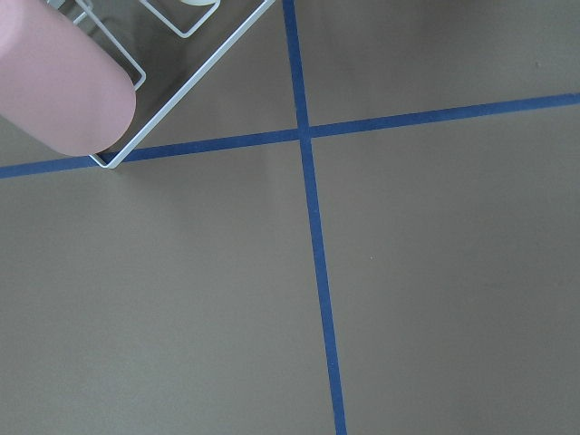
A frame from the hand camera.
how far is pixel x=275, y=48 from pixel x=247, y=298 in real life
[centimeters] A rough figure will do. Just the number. 22
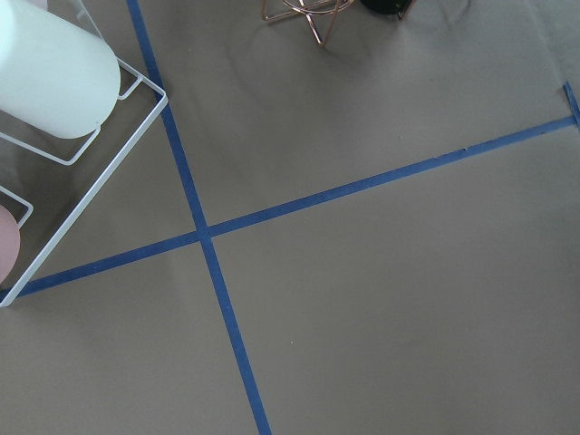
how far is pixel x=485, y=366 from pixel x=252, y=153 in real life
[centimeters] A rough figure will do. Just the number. 30
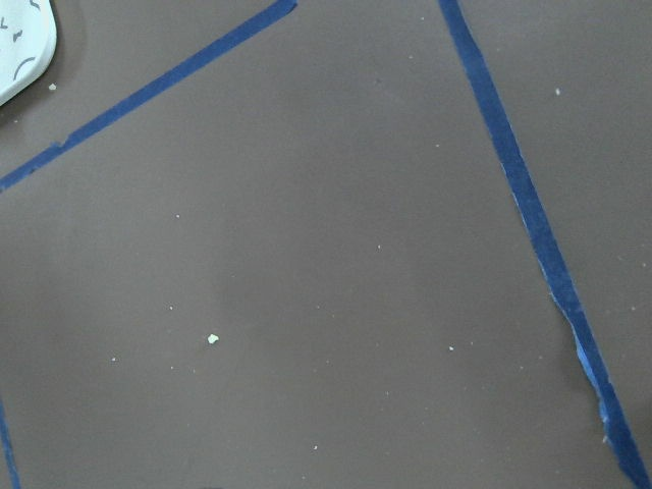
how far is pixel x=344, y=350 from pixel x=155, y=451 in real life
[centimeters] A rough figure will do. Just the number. 15
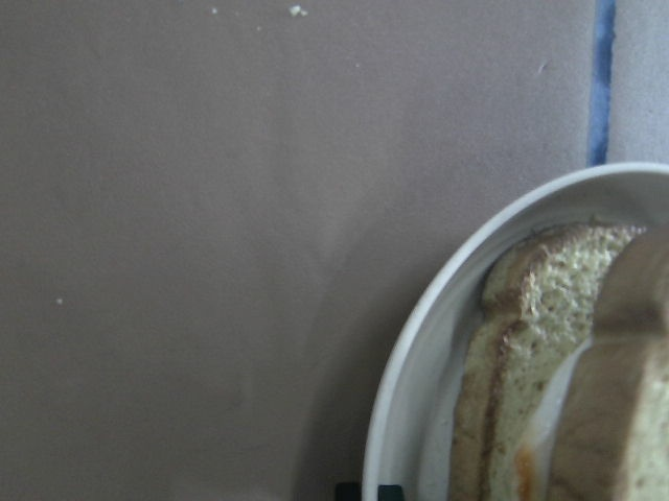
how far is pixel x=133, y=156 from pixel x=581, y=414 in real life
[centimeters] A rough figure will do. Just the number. 14
